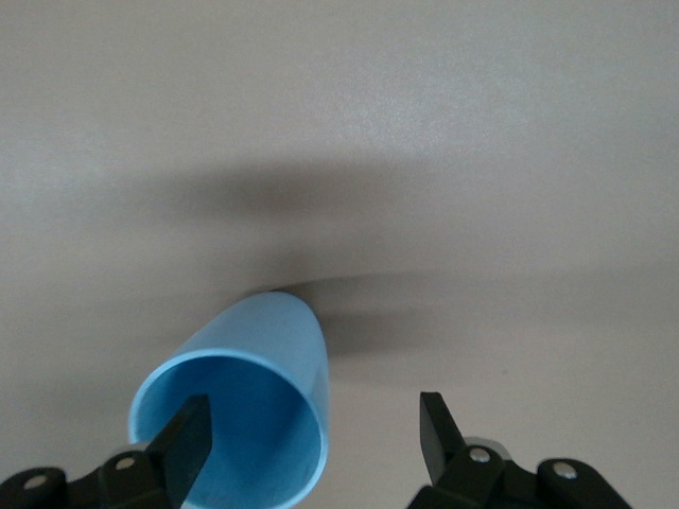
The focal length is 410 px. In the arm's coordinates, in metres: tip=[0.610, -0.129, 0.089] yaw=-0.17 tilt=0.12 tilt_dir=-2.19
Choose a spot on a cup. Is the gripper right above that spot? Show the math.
Cup: at (258, 360)
Going straight down, the gripper lands at: (315, 401)
Offset right in the image ≈ -0.019 m
Offset up in the image ≈ 0.024 m
Image right, in the arm's axes = (cos(yaw), sin(yaw)) = (cos(-0.17), sin(-0.17)) = (0.986, -0.169)
Image up, in the arm's axes = (-sin(yaw), cos(yaw)) = (0.169, 0.986)
Move = offset right * image right + offset up * image up = -0.019 * (0.986, -0.169) + 0.024 * (0.169, 0.986) = (-0.015, 0.027) m
Target = tip + move = (0.610, -0.129) + (-0.015, 0.027) = (0.595, -0.102) m
Distance to move = sqrt((-0.015)^2 + 0.027^2) = 0.031 m
Lined up (within 0.02 m)? 0.031 >= 0.02, so no
